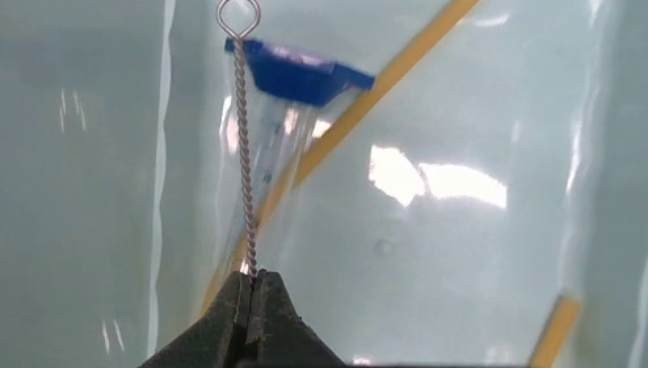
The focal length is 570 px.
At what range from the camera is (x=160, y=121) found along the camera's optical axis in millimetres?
201

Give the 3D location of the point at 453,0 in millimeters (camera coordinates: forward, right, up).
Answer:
(239, 52, 74)

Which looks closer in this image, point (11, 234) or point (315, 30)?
point (11, 234)

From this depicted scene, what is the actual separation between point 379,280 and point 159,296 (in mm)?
94

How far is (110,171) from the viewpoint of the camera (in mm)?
164

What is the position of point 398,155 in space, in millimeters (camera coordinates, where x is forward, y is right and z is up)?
(244, 31, 12)

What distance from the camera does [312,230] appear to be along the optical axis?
247mm

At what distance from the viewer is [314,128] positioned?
0.243 metres

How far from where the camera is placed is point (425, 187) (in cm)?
24.5

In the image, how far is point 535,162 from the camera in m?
0.243

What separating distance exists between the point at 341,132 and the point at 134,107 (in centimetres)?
9.5

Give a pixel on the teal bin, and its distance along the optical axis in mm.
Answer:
[54, 158], 133 mm

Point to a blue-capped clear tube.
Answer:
(293, 118)

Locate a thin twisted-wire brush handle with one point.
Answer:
[245, 145]

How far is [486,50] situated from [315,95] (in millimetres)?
80

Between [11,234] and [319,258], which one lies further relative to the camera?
[319,258]

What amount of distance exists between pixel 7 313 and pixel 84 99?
0.057 m

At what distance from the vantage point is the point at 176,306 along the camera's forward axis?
0.733 feet

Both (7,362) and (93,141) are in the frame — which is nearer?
(7,362)

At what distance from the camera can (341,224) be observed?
24.6cm
